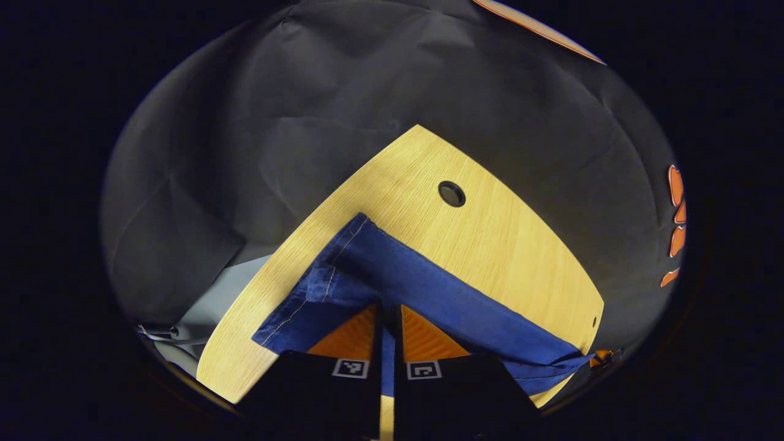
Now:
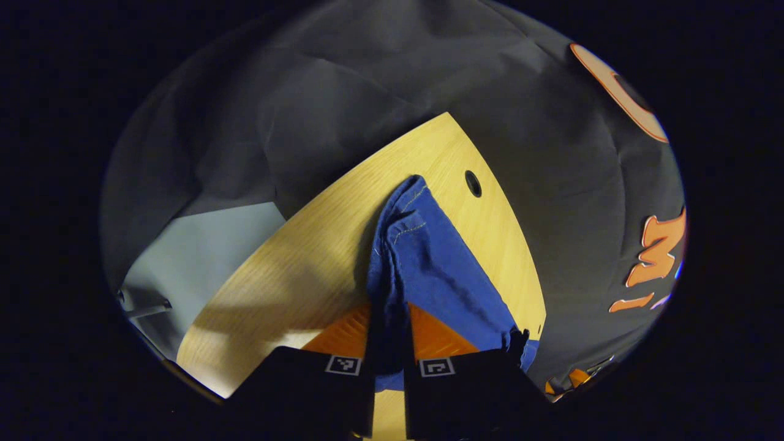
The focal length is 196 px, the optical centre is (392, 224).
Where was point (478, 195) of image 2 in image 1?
[460, 203]
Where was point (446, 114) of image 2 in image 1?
[415, 128]
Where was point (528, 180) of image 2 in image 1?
[527, 166]
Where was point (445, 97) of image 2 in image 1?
[407, 111]
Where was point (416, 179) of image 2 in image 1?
[357, 215]
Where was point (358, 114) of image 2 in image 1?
[340, 154]
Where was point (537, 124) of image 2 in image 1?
[503, 103]
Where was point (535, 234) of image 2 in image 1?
[561, 223]
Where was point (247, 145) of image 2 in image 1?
[267, 200]
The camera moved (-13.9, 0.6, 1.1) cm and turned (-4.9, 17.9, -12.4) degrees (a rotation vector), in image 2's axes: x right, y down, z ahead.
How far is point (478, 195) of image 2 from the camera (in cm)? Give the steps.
Same point in image 1: (460, 203)
Lens distortion: small
Corrected for the turn = (460, 203) rotated by (4.9, -17.9, 12.4) degrees = (401, 196)
Parallax in x = 401 − 478 = -77 px
Pixels from centre = 401 − 392 = 9 px
Depth = (focal length × move right − pixels from centre × move ahead) / parallax = (196 × (-13.9) − 9 × 1.1) / (-77) = (-2724.4 − 9.9) / (-77) = -2734.3 / (-77) = 35.5 cm
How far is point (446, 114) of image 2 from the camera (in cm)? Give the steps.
Same point in image 1: (415, 128)
Lens distortion: too large to triangulate
Depth by eye ≈ 38.0 cm
